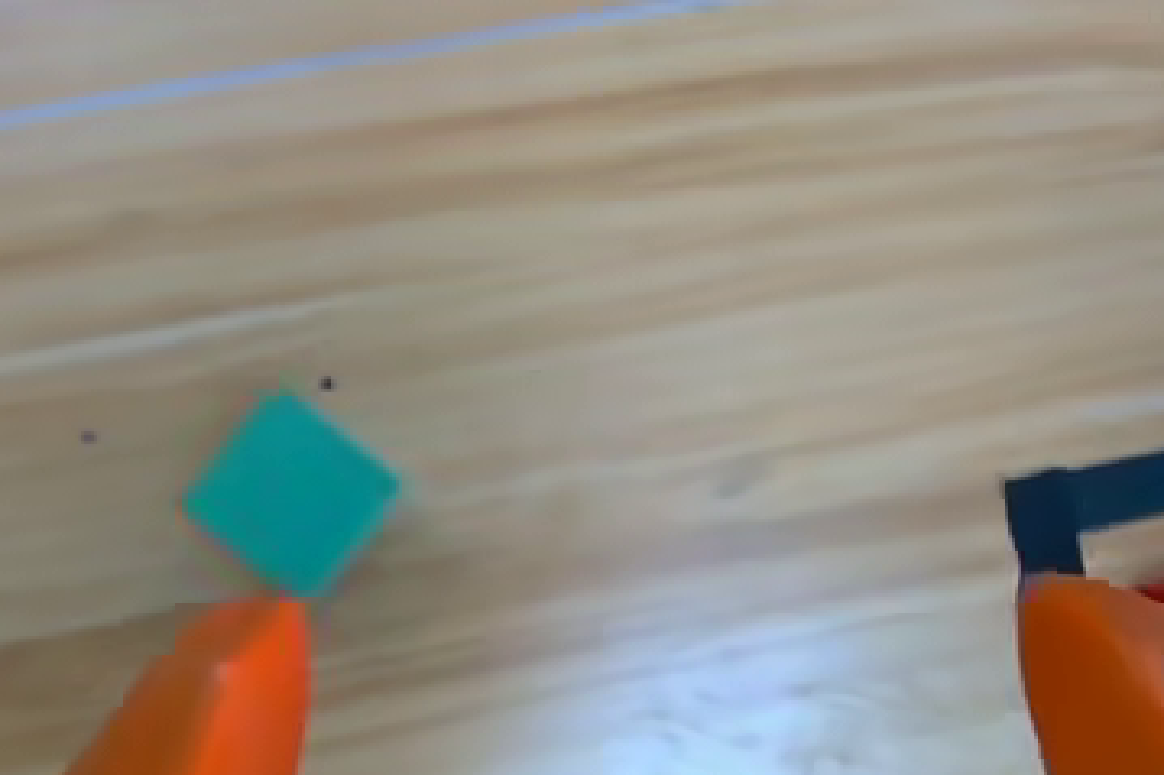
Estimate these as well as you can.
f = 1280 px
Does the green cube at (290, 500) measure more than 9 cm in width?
No.
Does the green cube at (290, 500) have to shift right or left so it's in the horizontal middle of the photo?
Right.
